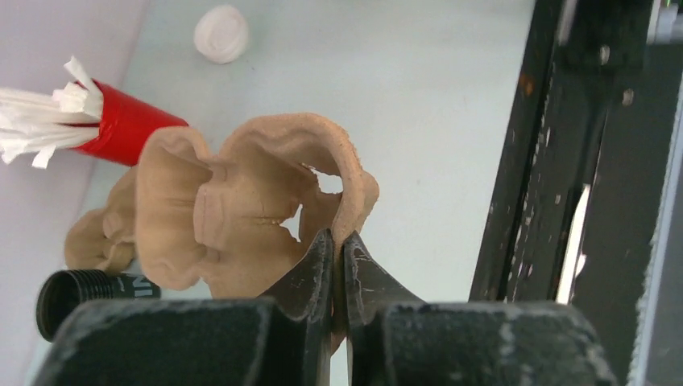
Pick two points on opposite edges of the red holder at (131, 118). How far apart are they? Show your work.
Actual size ≈ 9.8 cm
Edges: (121, 163), (142, 101)
Apparent size = √((142 − 121)² + (163 − 101)²) = 65 px
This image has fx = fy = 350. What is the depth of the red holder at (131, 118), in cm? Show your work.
Depth = focal length × actual size ÷ apparent size = 350 × 9.8 ÷ 65 = 52.8 cm
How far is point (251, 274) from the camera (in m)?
0.183
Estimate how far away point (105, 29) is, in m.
0.637
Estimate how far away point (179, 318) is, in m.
0.033
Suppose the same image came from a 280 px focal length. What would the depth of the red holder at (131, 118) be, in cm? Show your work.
Depth = focal length × actual size ÷ apparent size = 280 × 9.8 ÷ 65 = 42.2 cm
